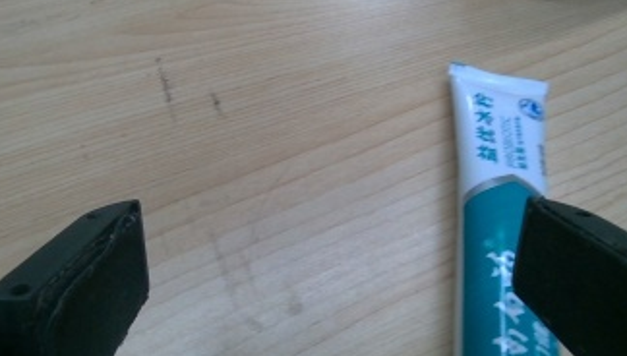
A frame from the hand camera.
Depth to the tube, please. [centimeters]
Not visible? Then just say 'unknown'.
15 centimeters
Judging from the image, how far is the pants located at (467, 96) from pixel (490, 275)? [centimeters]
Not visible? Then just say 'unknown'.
unknown
